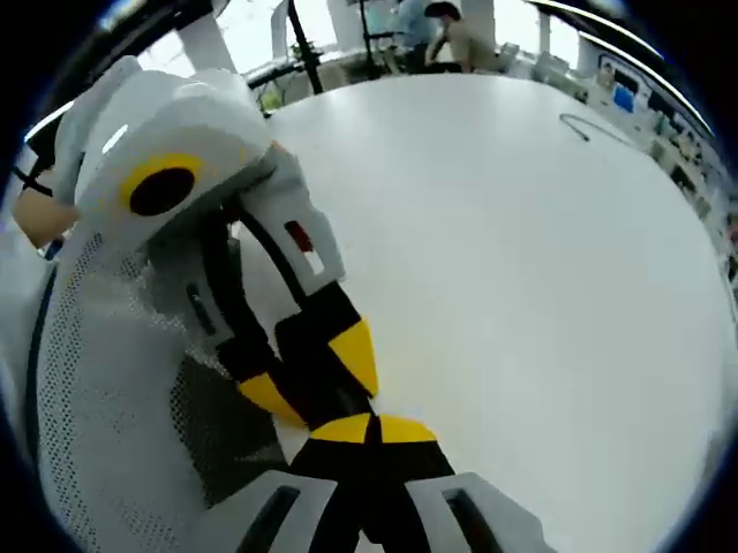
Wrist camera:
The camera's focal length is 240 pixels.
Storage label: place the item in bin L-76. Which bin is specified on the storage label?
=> Bin L-76.
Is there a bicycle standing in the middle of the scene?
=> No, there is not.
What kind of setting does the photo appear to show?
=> An indoor workspace or laboratory.
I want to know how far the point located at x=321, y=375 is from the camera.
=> 134 millimeters
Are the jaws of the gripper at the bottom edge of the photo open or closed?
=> Closed or nearly closed.
